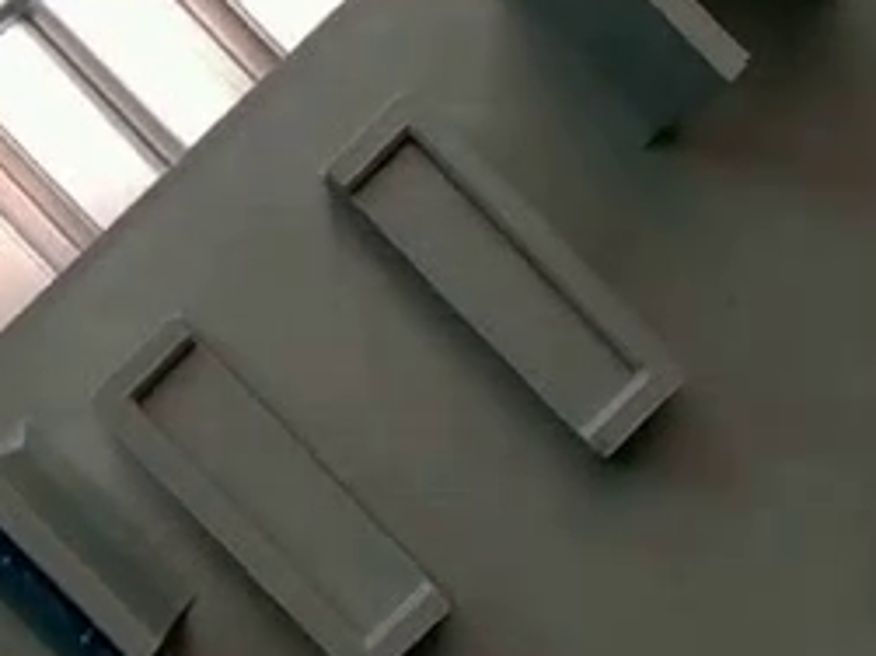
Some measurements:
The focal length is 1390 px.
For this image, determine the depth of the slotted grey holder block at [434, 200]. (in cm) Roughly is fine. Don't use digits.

Twenty centimetres.

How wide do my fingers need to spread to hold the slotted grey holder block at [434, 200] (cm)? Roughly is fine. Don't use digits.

Two centimetres.

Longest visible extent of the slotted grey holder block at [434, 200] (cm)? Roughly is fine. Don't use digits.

Six centimetres.

